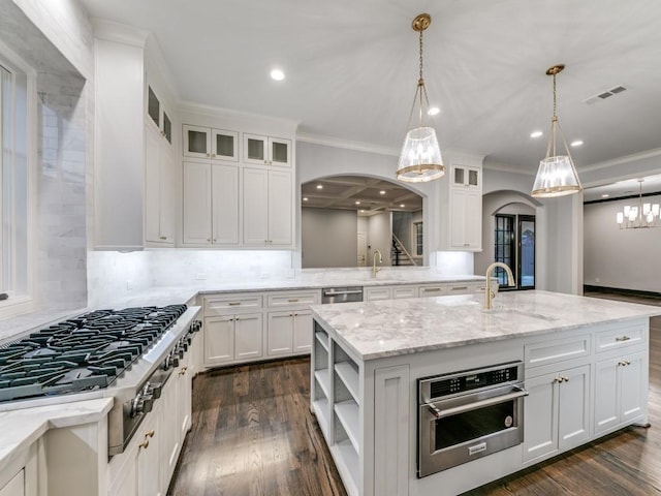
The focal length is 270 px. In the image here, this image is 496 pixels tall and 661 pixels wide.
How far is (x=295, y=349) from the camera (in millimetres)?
3260

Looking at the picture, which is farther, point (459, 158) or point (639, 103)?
point (459, 158)

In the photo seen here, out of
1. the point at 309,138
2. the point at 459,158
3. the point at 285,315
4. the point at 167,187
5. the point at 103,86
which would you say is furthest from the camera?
the point at 459,158

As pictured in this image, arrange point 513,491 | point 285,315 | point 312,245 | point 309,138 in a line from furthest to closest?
point 312,245 → point 309,138 → point 285,315 → point 513,491

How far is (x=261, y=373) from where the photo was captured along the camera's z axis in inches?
116

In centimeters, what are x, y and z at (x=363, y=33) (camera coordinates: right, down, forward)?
(24, -158, 198)

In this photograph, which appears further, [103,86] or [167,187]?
[167,187]

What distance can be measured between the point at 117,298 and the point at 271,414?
162 cm

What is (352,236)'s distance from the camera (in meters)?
7.90

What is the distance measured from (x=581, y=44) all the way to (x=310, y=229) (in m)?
6.15

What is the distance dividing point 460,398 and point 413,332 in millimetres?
378

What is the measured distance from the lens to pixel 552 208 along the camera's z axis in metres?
5.78

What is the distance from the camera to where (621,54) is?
215 cm

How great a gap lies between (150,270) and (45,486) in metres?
2.70

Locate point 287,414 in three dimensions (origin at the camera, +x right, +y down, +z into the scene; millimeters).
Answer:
(-354, 1377, 2215)

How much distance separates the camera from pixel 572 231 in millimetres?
5371

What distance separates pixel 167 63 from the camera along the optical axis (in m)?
2.32

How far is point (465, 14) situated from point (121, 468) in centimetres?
297

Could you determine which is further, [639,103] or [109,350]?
[639,103]

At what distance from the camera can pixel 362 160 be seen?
417cm

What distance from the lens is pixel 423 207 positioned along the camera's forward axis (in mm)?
4730

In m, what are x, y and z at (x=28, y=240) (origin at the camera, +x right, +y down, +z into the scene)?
(-1.87, -0.05, 1.66)

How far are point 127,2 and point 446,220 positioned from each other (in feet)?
14.5
